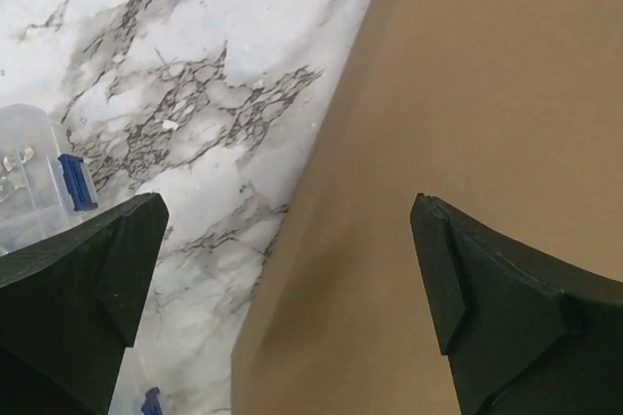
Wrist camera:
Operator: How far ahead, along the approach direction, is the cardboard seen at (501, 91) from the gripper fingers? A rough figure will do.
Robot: 8 centimeters.
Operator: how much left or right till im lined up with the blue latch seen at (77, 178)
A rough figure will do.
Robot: 10 centimeters to the left.
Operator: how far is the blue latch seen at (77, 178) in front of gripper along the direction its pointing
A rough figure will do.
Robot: 4 centimeters.
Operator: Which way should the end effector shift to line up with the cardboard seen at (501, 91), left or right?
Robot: Right.
